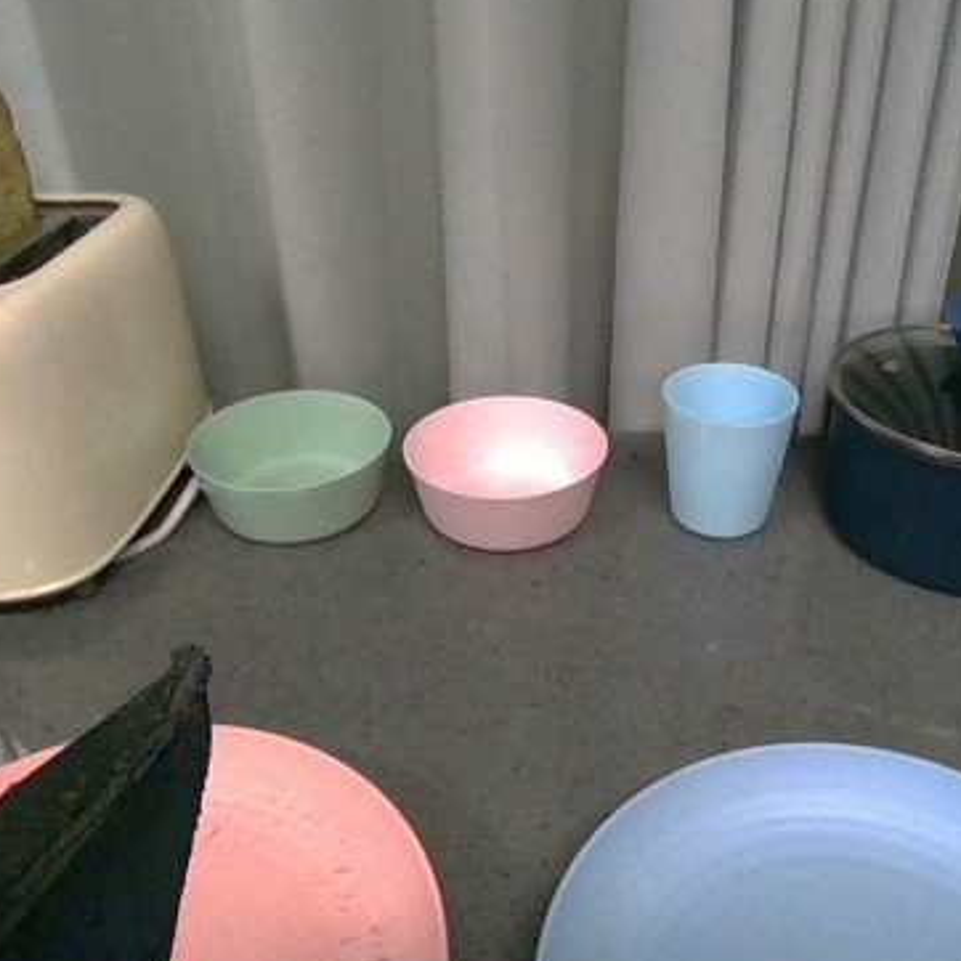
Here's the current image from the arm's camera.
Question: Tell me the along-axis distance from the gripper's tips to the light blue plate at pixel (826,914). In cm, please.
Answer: ~17.9 centimetres

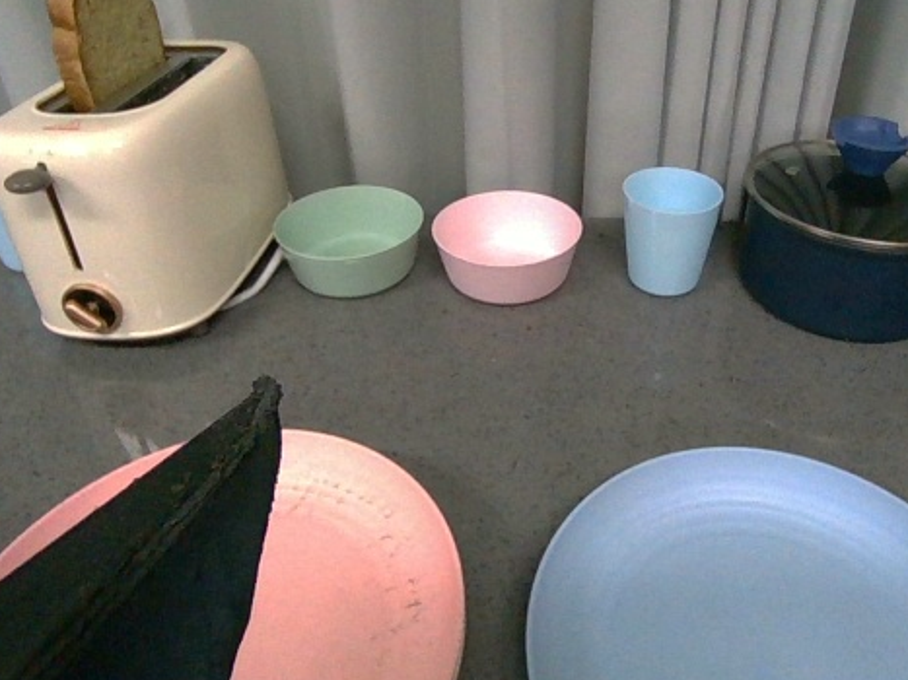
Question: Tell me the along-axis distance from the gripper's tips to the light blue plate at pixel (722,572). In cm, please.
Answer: ~17.8 centimetres

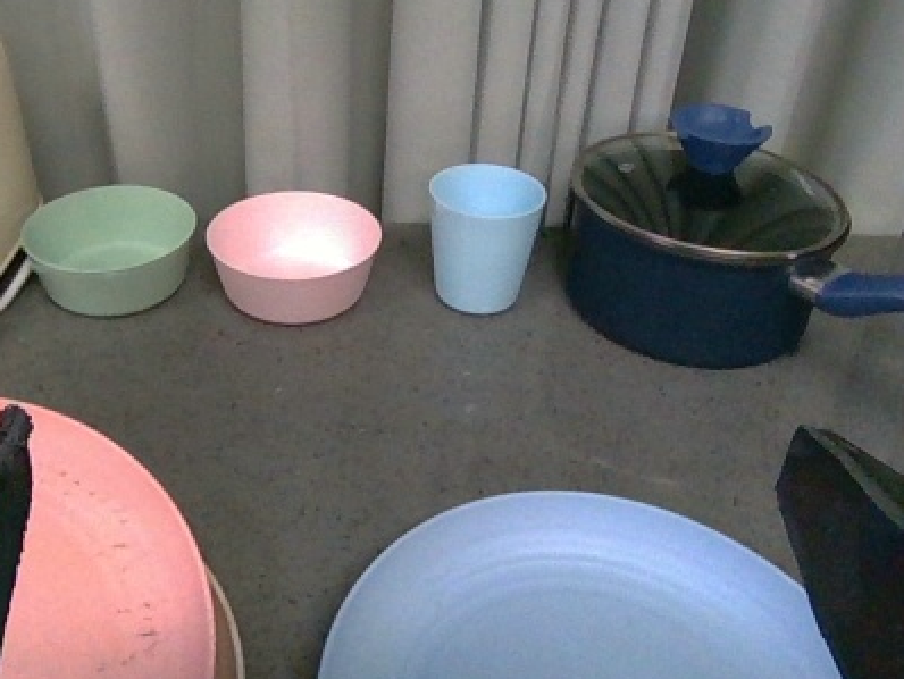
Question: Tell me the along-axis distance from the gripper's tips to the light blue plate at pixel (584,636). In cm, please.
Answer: ~17.7 centimetres

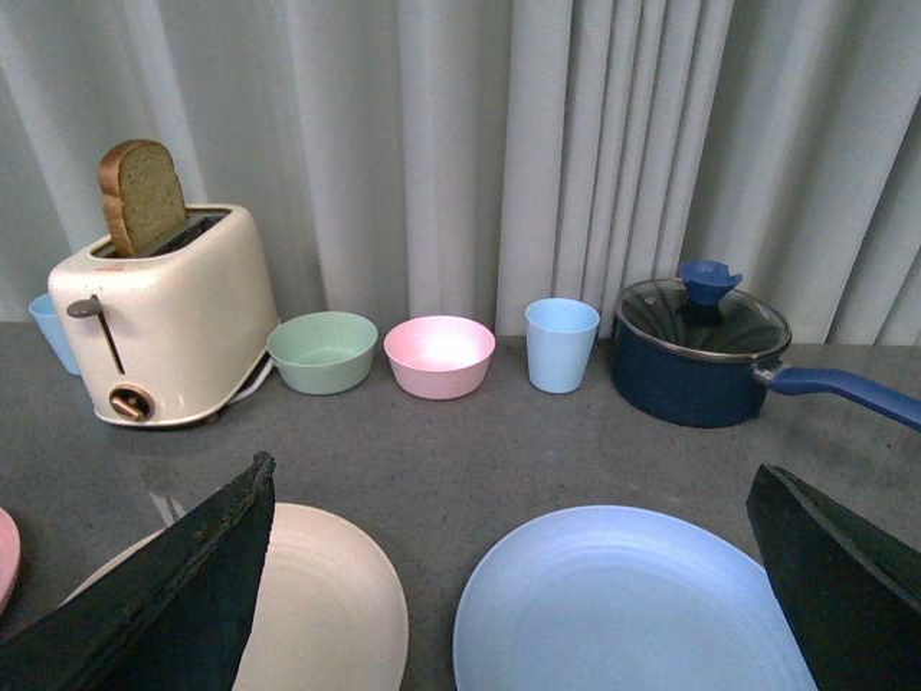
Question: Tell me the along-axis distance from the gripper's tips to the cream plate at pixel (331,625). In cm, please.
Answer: ~15.1 centimetres

